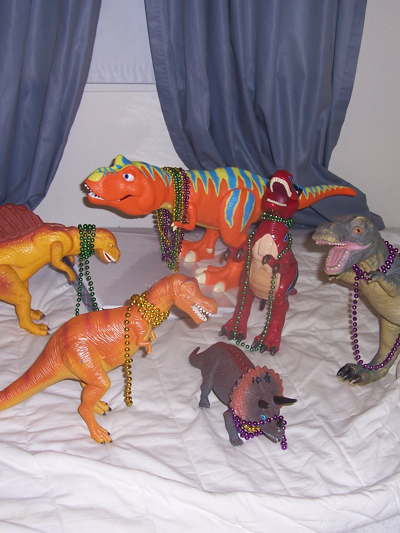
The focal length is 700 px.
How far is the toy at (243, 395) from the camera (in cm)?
97.0
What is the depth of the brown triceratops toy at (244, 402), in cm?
97.0
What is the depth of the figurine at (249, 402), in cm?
97.0
